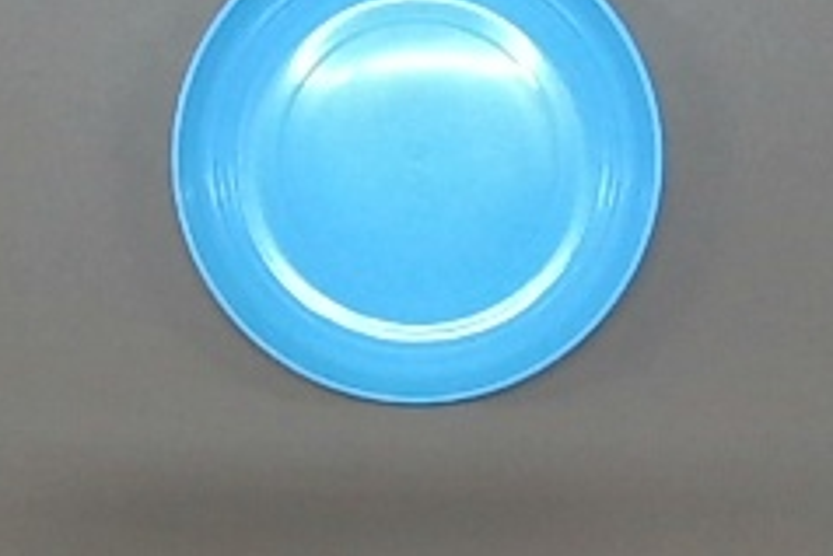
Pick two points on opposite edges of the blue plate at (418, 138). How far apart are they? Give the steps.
Physical span ≈ 19.6 cm
Edges: (173, 157), (659, 157)
Span in pixels = 659 − 173 = 486 px
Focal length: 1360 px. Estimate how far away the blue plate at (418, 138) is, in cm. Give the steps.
Depth = focal length × physical span / span in pixels = 1360 × 19.6 / 486 = 54.8 cm
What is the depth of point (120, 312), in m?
0.581
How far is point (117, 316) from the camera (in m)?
0.582
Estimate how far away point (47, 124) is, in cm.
57.6
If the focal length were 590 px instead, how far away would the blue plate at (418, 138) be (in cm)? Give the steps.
Depth = focal length × physical span / span in pixels = 590 × 19.6 / 486 = 23.8 cm
